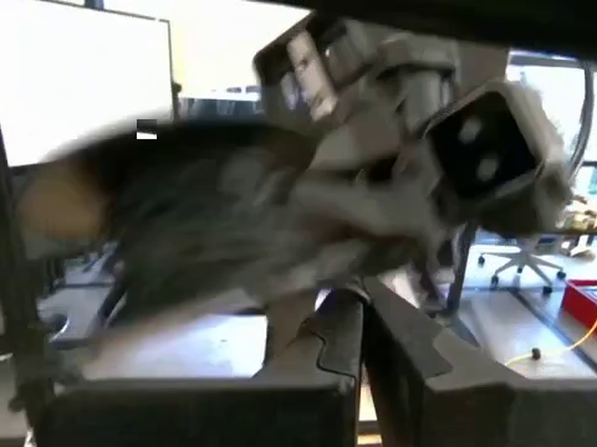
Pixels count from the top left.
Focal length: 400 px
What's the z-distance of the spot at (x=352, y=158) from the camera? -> That's 14.6 cm.
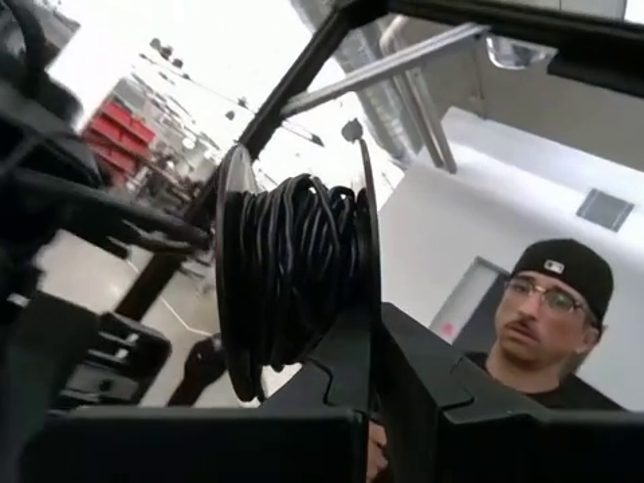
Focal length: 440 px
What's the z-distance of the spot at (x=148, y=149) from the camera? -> That's 451.5 cm.
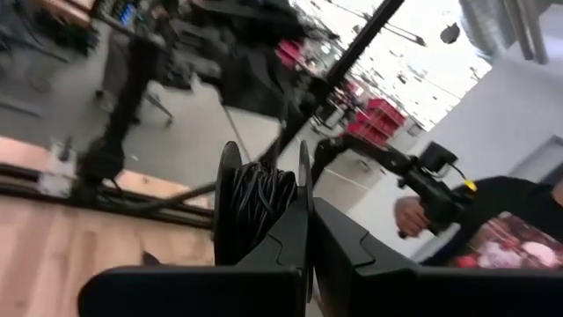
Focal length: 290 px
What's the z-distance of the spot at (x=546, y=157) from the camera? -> That's 264.5 cm.
